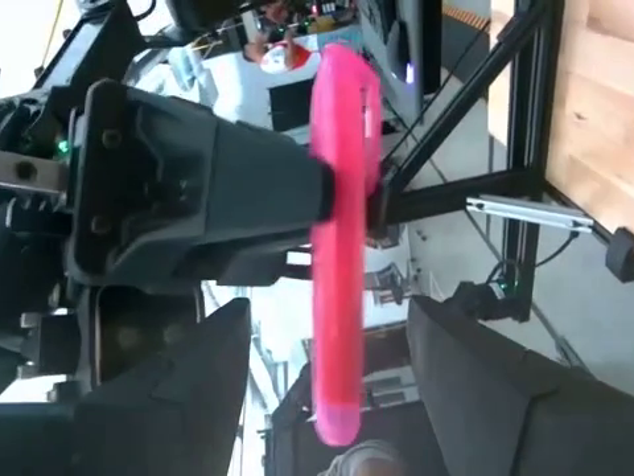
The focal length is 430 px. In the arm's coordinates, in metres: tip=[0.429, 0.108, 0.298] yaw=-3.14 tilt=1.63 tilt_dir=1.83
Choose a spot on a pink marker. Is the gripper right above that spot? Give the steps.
Pink marker: at (346, 85)
Going straight down, the gripper lands: right of the picture
Offset right in the picture ≈ -0.050 m
Offset up in the picture ≈ -0.016 m
Picture right, in the arm's axes = (cos(yaw), sin(yaw)) = (cos(-3.14), sin(-3.14)) = (-1.000, -0.002)
Picture up, in the arm's axes = (-sin(yaw), cos(yaw)) = (0.002, -1.000)
Move = offset right * picture right + offset up * picture up = -0.050 * (-1.000, -0.002) + (-0.016) * (0.002, -1.000) = (0.050, 0.016) m
Target = tip + move = (0.429, 0.108) + (0.050, 0.016) = (0.479, 0.124) m
Length of the move = sqrt(0.050^2 + 0.016^2) = 0.052 m
Lined up (within 0.02 m)? 0.052 >= 0.02, so no
